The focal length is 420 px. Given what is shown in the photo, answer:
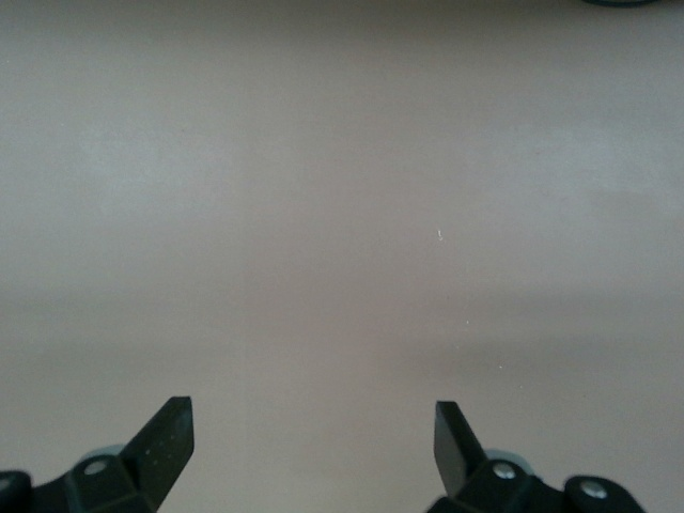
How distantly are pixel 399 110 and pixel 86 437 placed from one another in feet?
2.023

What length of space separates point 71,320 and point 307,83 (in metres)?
0.445

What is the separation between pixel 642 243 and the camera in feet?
1.792

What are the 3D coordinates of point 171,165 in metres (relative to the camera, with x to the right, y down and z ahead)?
(-0.225, -0.121, 0.534)

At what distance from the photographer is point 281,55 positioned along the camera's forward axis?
20.50 inches

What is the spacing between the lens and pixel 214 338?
0.558 metres

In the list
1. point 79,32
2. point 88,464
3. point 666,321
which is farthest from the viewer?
point 666,321

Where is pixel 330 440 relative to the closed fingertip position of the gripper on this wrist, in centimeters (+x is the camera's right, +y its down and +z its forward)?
(-0.9, 19.4, 40.9)

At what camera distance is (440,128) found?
53.1 centimetres

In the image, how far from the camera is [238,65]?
522 millimetres

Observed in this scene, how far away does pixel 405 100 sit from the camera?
52.7cm

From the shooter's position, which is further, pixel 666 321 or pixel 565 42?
pixel 666 321

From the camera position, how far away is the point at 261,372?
0.563 metres

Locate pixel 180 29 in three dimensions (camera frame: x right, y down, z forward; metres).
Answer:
(-0.208, -0.289, 0.517)

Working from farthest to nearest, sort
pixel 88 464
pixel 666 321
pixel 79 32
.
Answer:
pixel 666 321
pixel 79 32
pixel 88 464

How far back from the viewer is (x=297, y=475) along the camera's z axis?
578 millimetres

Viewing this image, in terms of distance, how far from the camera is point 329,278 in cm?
55.0

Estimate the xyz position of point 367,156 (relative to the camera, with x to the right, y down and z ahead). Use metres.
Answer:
(0.029, -0.131, 0.534)

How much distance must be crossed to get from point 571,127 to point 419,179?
0.207 meters

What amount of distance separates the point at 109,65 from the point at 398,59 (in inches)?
14.45

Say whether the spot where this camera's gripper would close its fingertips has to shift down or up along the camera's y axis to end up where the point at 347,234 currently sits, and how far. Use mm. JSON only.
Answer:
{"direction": "up", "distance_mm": 91}

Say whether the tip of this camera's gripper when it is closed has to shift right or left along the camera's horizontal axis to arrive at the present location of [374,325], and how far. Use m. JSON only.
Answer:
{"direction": "right", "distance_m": 0.051}

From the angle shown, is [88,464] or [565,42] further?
[565,42]

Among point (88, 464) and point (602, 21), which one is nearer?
point (88, 464)

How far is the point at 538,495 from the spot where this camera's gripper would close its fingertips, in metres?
0.086

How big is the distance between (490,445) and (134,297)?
52.9 cm

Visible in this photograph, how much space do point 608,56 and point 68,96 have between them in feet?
2.270
